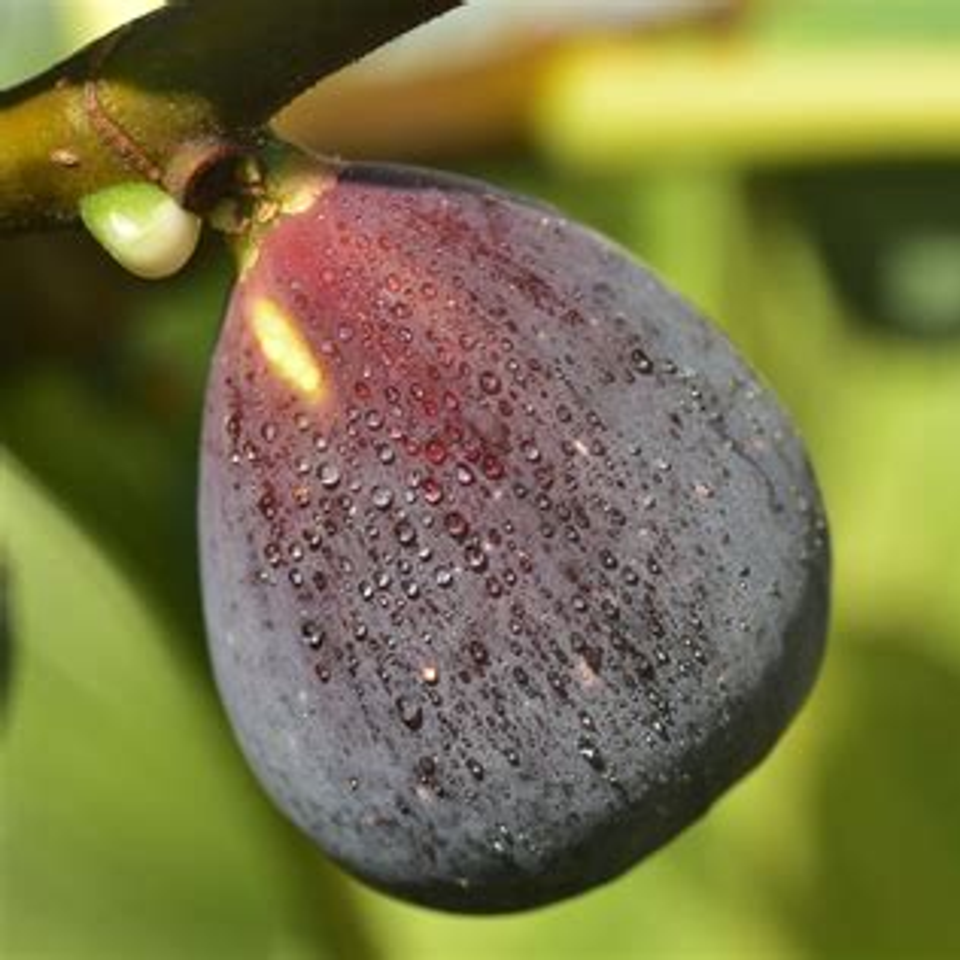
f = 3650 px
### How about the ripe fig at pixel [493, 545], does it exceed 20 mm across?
Yes.

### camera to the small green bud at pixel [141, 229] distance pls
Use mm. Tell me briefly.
Measured from the camera, the small green bud at pixel [141, 229] is 243 mm away.

